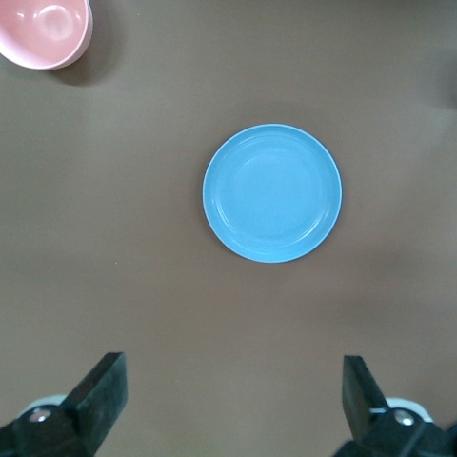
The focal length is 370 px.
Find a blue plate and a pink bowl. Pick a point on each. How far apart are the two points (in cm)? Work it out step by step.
Blue plate: pixel (271, 186), depth ≈ 54.2 cm
Pink bowl: pixel (38, 33), depth ≈ 49.7 cm
Difference in the image plane ≈ 37.8 cm
Depth difference = 54.2 - 49.7 = 4.5 cm
Total distance = √(difference in the image plane² + depth difference²) = √(37.8² + 4.5²) = 38.1 cm
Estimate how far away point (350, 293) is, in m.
0.577
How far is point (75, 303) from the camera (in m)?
0.582
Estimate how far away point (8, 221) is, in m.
0.557
